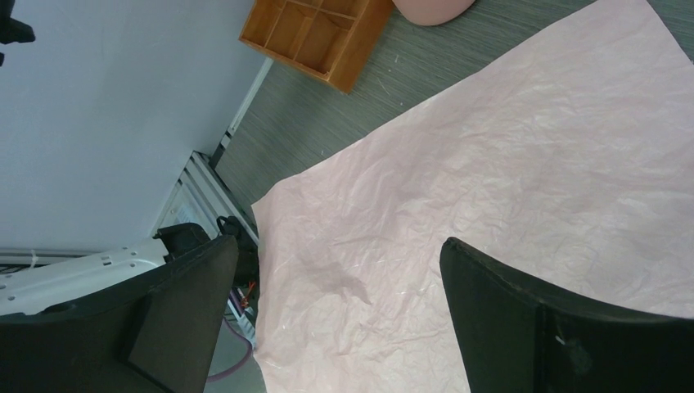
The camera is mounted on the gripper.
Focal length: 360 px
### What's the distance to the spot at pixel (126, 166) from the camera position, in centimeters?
I'd say 68.5 centimeters.

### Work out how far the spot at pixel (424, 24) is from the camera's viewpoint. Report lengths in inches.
Estimated at 17.3 inches.

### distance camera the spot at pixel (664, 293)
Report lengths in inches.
Looks like 11.0 inches.

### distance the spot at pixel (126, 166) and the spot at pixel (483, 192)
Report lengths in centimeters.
Somewhere around 65.1 centimeters.

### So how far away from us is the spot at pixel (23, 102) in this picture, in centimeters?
Close to 53.0 centimeters.

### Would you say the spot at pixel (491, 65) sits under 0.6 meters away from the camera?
yes

